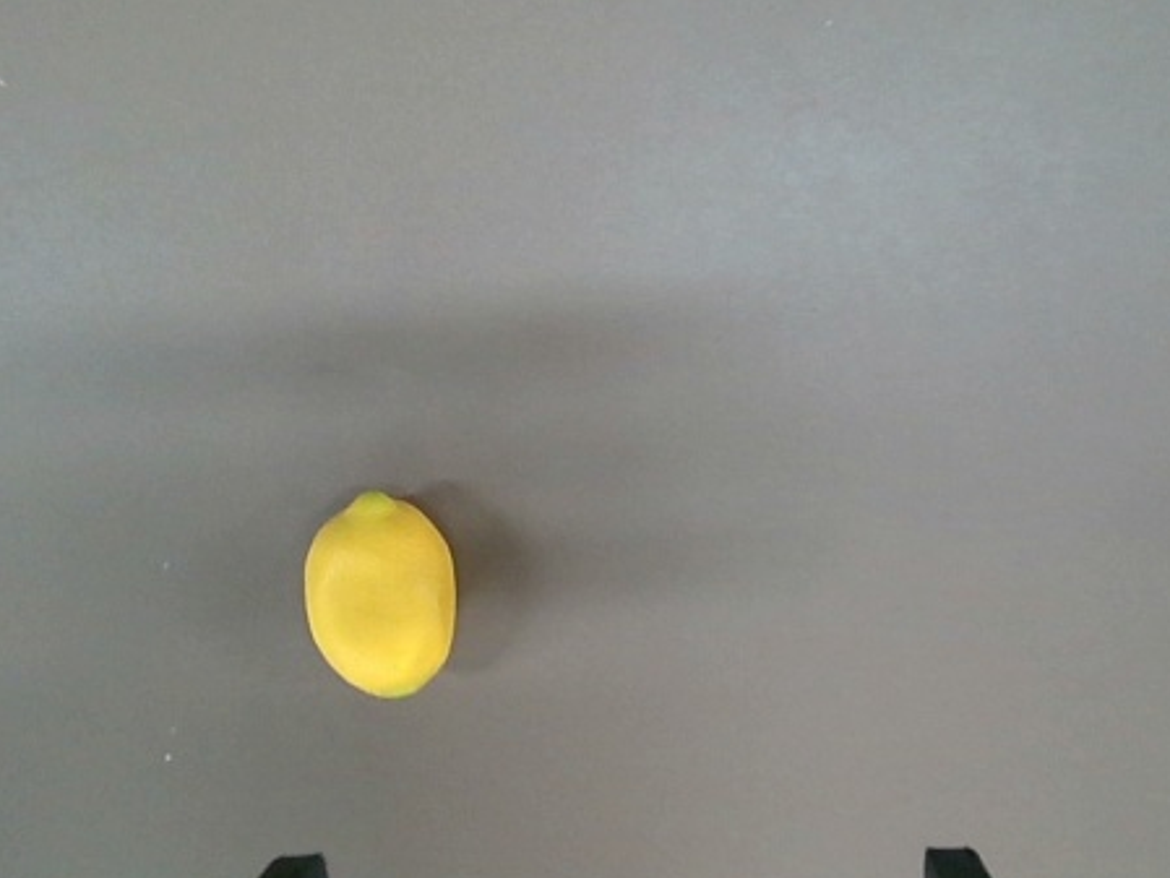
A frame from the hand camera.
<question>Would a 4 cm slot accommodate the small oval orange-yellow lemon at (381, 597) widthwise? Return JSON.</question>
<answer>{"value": false}</answer>
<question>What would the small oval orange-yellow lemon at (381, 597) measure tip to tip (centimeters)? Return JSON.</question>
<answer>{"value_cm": 8.8}</answer>
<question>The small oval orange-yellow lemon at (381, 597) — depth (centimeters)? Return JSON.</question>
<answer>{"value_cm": 41.8}</answer>
